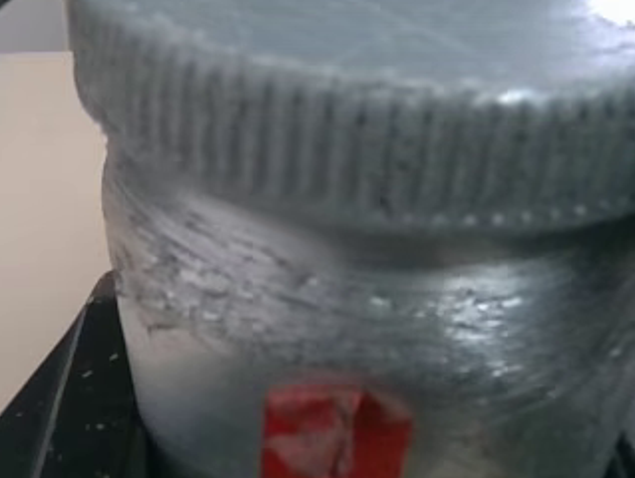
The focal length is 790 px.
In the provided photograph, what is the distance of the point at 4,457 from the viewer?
0.06 m

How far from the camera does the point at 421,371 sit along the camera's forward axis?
5.4 cm

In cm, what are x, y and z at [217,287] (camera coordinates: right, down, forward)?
(-0.7, 0.3, 5.4)

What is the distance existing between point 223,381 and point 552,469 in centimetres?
2.6

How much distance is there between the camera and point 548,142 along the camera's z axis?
0.166 ft

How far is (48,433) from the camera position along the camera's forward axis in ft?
0.20

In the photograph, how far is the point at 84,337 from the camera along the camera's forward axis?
0.235 ft

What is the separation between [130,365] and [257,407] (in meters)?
0.01

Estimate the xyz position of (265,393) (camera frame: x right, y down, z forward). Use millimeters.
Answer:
(-4, 11, 55)

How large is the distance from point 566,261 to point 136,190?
30 millimetres

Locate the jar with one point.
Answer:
[385, 405]

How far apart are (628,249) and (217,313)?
0.03 m

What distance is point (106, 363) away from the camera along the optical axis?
0.07 m

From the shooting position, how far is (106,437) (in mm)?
62

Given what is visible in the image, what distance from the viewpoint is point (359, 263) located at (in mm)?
52
